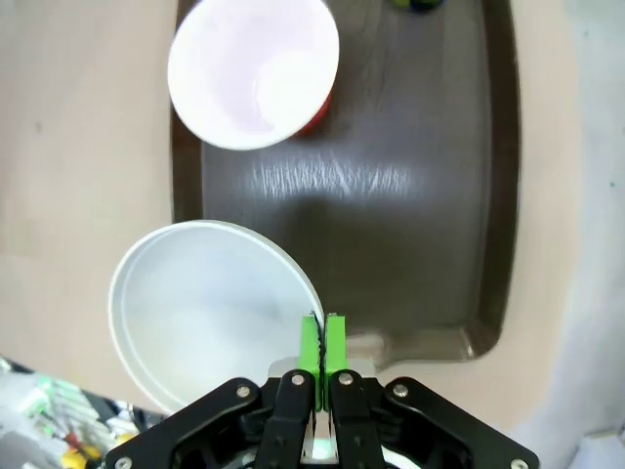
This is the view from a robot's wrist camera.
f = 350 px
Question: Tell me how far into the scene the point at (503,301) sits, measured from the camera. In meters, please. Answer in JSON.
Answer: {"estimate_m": 0.262}

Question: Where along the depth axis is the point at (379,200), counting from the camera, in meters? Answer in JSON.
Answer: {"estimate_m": 0.286}

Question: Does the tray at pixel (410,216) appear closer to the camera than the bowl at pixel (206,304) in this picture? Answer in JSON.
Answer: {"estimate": false}

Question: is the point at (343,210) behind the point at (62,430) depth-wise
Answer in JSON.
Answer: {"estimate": false}

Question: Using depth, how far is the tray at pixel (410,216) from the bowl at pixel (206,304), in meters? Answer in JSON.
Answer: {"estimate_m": 0.182}

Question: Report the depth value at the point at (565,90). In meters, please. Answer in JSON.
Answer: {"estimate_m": 0.240}

